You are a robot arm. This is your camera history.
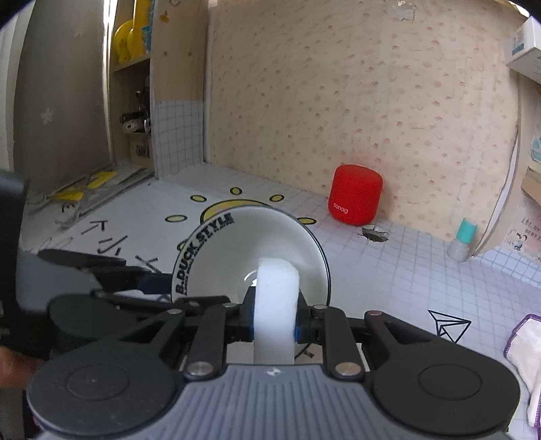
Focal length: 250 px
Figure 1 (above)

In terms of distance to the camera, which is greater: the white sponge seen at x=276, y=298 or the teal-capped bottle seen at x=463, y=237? teal-capped bottle
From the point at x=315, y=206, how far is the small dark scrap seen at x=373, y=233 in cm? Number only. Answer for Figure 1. 11.2
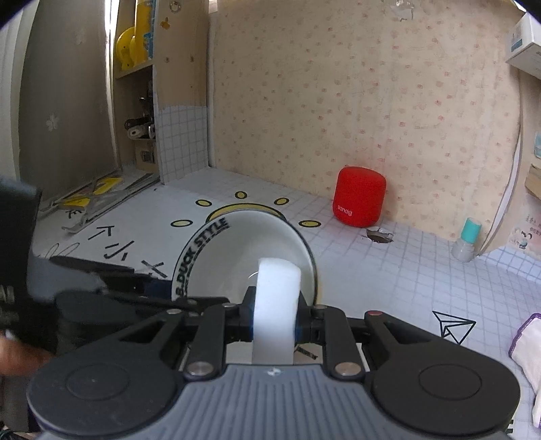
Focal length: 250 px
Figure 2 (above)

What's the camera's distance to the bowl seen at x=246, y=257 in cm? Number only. 17.5
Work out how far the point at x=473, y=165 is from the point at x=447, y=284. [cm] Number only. 18.7
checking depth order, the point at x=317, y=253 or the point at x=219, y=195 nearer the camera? point at x=317, y=253
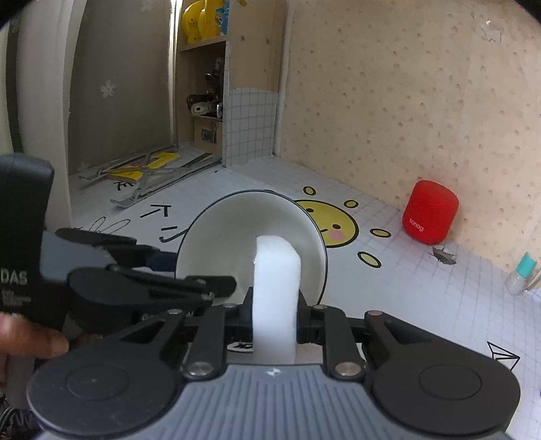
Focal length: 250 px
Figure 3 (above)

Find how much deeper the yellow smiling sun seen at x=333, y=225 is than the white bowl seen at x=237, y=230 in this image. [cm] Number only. 17.0
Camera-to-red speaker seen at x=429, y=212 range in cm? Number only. 31.0
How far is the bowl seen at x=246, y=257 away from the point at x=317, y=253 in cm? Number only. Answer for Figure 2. 16.2
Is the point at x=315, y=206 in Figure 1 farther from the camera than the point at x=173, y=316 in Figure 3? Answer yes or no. yes
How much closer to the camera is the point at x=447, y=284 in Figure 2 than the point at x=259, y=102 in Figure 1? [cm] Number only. 16.8
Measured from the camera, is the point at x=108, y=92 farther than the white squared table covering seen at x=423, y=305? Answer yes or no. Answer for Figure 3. yes
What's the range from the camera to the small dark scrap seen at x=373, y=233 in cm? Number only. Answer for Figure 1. 36.6
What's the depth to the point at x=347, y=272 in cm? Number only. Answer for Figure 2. 28.9
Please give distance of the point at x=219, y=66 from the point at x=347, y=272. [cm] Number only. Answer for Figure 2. 47.4
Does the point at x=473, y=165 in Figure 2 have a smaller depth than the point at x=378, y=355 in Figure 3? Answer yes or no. no
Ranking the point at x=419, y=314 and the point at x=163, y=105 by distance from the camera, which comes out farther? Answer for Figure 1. point at x=163, y=105
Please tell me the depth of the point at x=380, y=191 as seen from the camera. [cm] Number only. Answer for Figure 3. 43.0
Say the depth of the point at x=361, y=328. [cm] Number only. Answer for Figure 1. 8.5
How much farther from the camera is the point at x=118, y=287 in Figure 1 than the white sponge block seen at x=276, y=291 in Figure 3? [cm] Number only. 7.4
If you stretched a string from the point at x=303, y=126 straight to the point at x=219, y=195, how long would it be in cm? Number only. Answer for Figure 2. 19.6
